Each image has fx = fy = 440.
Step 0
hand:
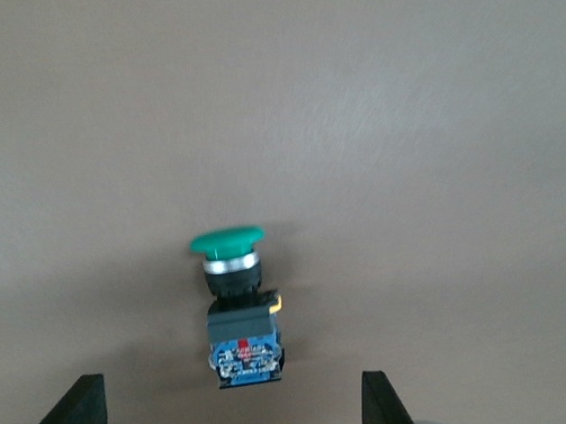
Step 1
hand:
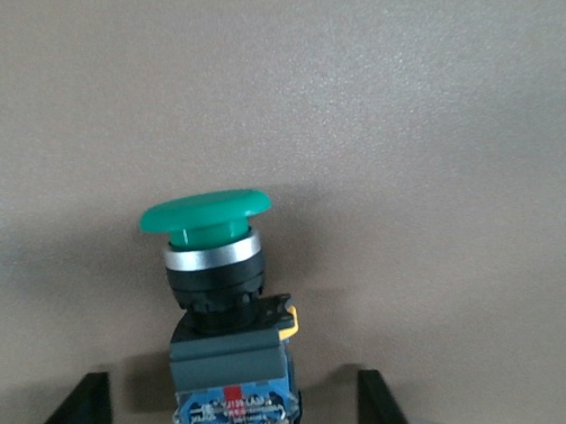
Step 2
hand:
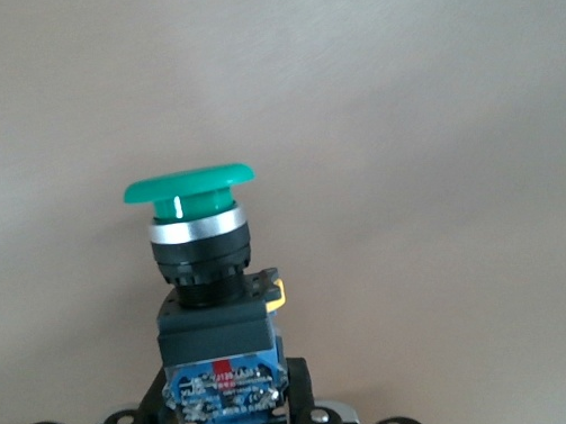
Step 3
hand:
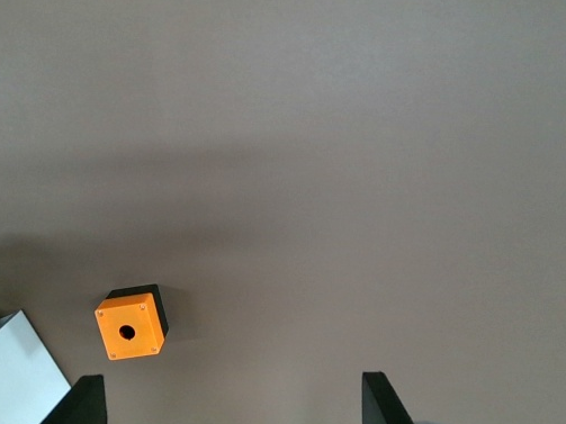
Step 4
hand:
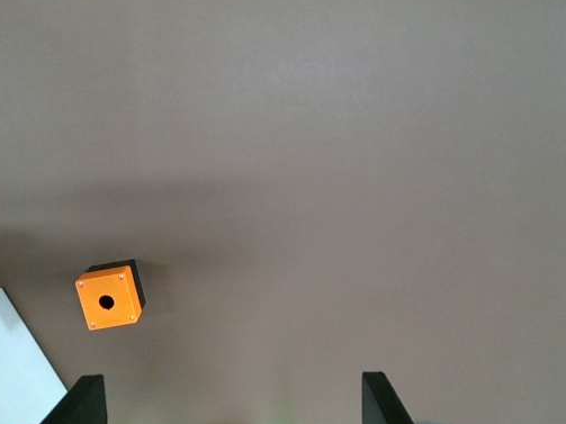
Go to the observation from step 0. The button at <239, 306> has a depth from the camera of 21.8 cm.
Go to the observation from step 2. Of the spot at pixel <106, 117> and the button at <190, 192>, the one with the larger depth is the spot at pixel <106, 117>.
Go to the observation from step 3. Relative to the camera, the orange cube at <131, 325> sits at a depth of 57.2 cm.
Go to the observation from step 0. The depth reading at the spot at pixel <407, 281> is 24.0 cm.
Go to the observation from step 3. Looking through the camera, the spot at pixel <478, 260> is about 62.4 cm away.
